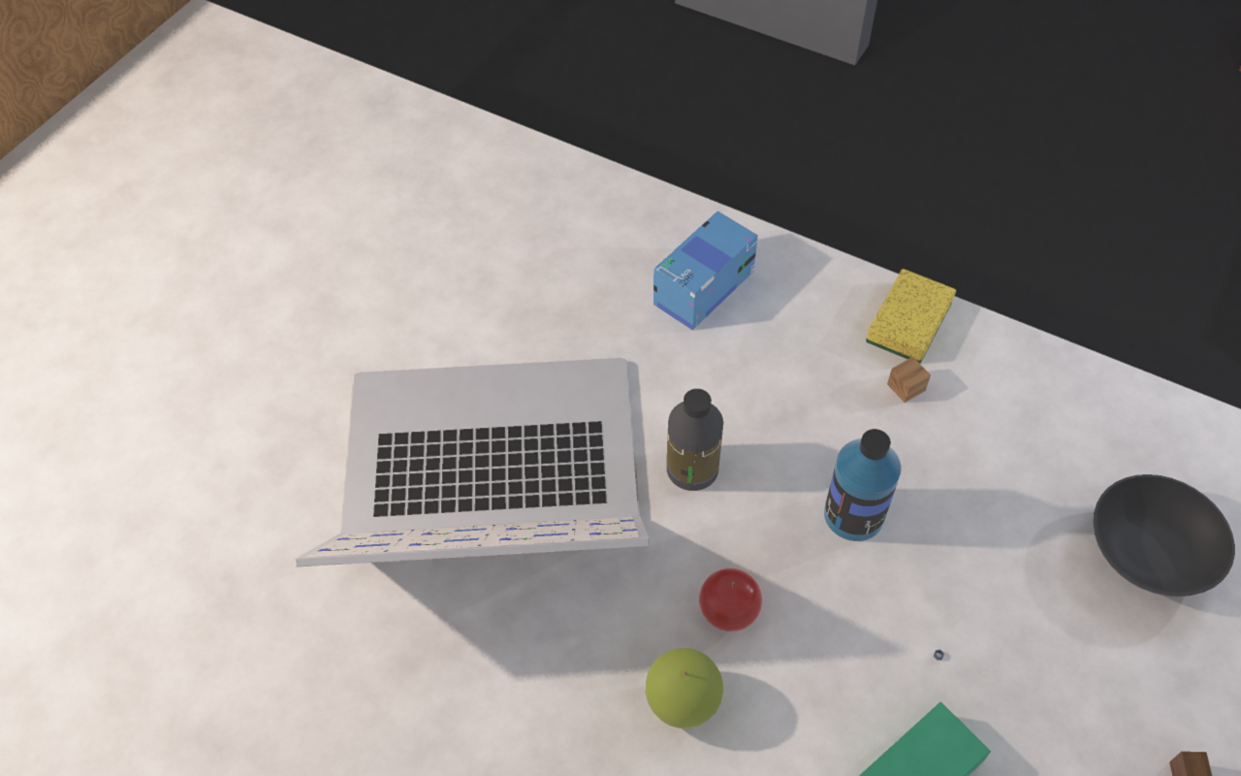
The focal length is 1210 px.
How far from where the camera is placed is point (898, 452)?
1.418m

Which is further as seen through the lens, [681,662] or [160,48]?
[160,48]

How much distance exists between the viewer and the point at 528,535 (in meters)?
1.220

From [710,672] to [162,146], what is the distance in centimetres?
110.3

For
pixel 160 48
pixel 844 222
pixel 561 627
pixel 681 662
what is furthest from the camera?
pixel 844 222

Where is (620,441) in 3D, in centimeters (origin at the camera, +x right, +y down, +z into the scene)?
(-0.1, 6.3, 141.7)

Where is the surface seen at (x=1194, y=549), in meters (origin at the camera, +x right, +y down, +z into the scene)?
(0.632, 0.178, 1.333)

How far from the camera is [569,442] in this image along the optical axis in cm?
141.5

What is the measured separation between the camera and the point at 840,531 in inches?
53.00

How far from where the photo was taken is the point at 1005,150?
2.585m

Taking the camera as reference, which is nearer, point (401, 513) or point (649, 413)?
point (401, 513)

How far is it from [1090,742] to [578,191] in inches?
36.79

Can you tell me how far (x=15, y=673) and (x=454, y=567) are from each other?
0.469 meters

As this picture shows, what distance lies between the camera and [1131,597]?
51.54 inches

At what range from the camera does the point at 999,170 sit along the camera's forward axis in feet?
8.375

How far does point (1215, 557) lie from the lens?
131.3cm

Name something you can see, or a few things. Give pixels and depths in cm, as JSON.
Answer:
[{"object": "block", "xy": [908, 379], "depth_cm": 143.7}, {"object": "bowl", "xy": [1163, 535], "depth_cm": 134.7}]

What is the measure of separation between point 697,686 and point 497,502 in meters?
0.327
